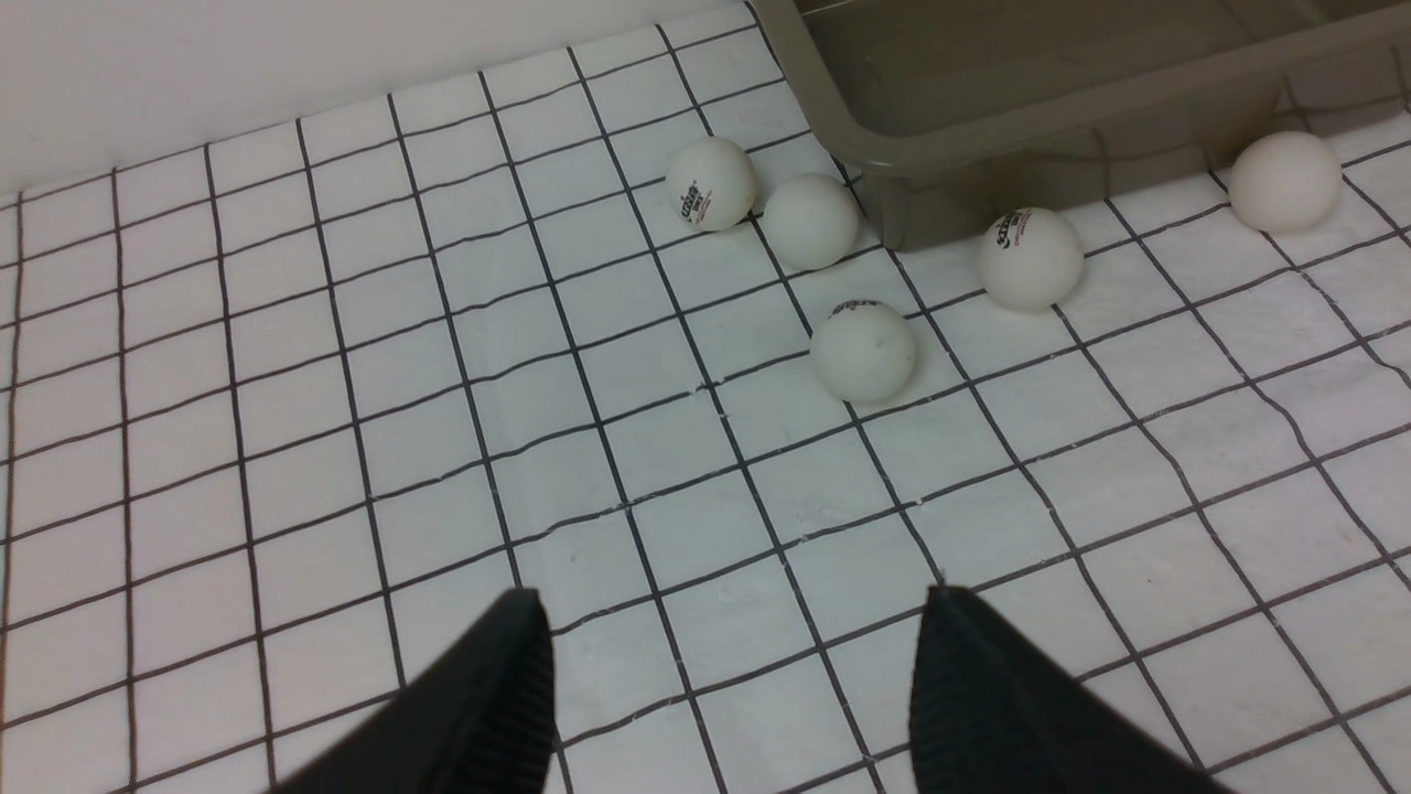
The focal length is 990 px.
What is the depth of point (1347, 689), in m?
0.321
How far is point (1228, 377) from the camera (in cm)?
38.4
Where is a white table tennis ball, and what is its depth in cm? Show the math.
Position in the image: (1031, 249)
Endpoints: (979, 260), (1083, 260)
Size in pixels = 1083 - 979 = 104 px
True size ~ 3.9 cm
Distance = focal length * true size / size in pixels = 990 * 3.9 / 104 = 37.1 cm
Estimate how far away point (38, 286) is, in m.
0.475
